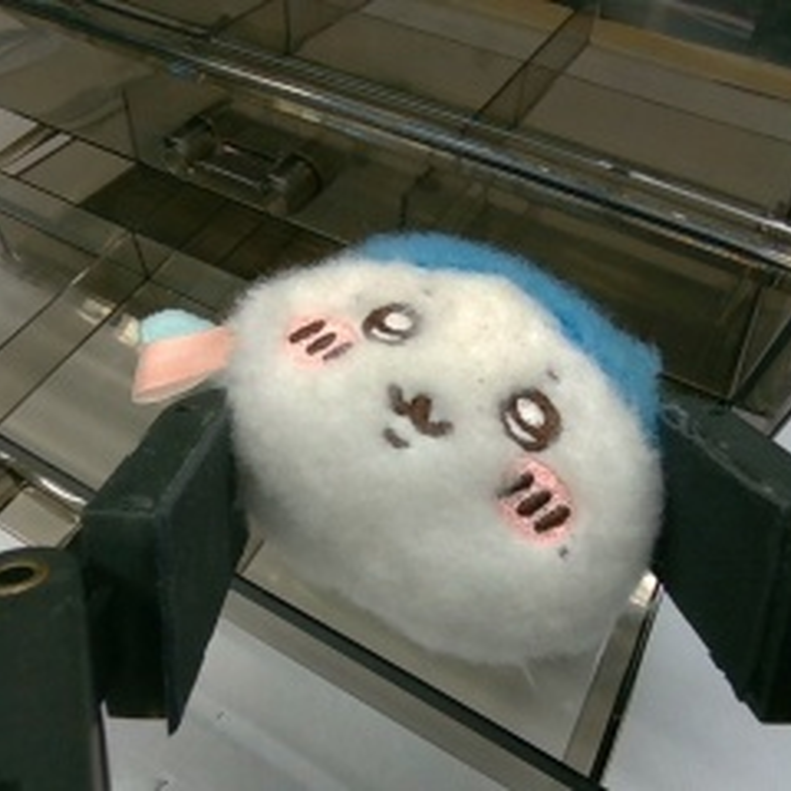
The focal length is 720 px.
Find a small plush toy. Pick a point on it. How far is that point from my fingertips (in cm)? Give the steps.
Where the fingertips would meet: pixel (434, 436), depth ~ 11.2 cm
Small plush toy: pixel (433, 380), depth ~ 7.6 cm
Forward = object depth - fingertip depth = 7.6 - 11.2 = -3.6 cm
Right of the fingertips ~ -0.3 cm
Down from the fingertips ~ -0.8 cm
Total distance = sqrt(forward**2 + right**2 + down**2) = sqrt((-3.6)**2 + (-0.3)**2 + (-0.8)**2) = 3.7 cm
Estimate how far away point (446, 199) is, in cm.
13.4
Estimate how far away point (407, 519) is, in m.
0.076
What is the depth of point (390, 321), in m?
0.078
